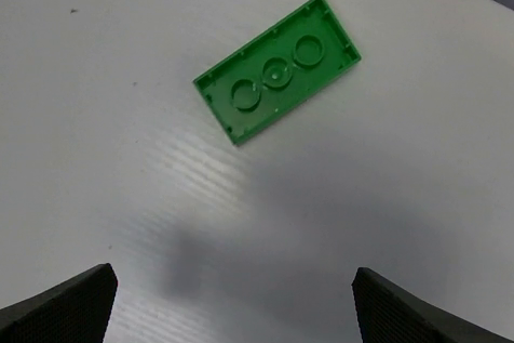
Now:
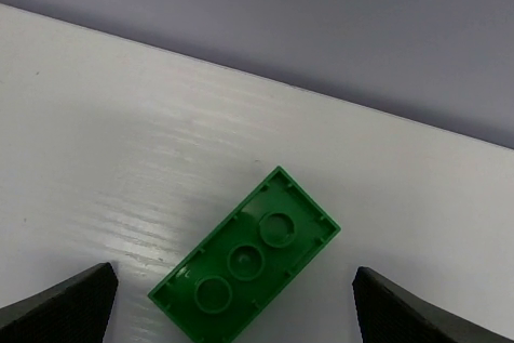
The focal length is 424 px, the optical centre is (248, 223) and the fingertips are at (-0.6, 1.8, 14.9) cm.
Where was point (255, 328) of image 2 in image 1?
[273, 132]
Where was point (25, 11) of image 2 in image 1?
out of view
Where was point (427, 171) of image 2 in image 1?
[454, 29]
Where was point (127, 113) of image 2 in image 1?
out of view
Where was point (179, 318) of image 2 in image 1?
[214, 106]
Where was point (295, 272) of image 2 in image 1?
[316, 89]
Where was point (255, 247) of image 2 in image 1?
[286, 61]
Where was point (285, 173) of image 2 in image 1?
[324, 0]
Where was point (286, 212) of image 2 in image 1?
[318, 36]
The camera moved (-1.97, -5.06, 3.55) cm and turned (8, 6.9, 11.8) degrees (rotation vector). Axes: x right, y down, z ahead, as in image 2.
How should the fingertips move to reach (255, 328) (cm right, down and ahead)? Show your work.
Same point in image 1: (273, 132)
Lens distortion: small
Without the rotation = (273, 132) rotated by (-8, -6.9, -11.8) degrees = (209, 194)
Shift in y = 194 - 328 = -134 px
Pixels from centre = 194 - 223 = -29 px
Depth = (focal length · move down - pixels from centre · move ahead) / shift = (424 · (-5.06) - (-29) · 3.55) / (-134) = (-2145.44 - (-102.95)) / (-134) = -2042.49 / (-134) = 15.2 cm
Right of the camera = (x - centre x) · depth / focal length = (255 - 248) · 15.2 / 424 = 0.3 cm
Down from the camera = (y - centre y) · depth / focal length = (328 - 223) · 15.2 / 424 = 3.8 cm
From the fingertips = (right, down, depth) - fingertips = (0.3, 3.8, 15.2) - (-0.6, 1.8, 14.9) = (0.9, 2.0, 0.3) cm
If I closed now, would that point be between the fingertips? maybe
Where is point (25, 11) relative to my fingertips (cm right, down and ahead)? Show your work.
Same point in image 1: out of view, so can't triangulate
Depth ≈ 15.1 cm
Right of the camera ≈ -8.1 cm
Down from the camera ≈ -7.7 cm
From the fingertips = (right, down, depth) - fingertips = (-8.1, -7.7, 15.1) - (-0.6, 1.8, 14.9) = (-7.5, -9.5, 0.2) cm
If I closed now, would that point be between the fingertips? no
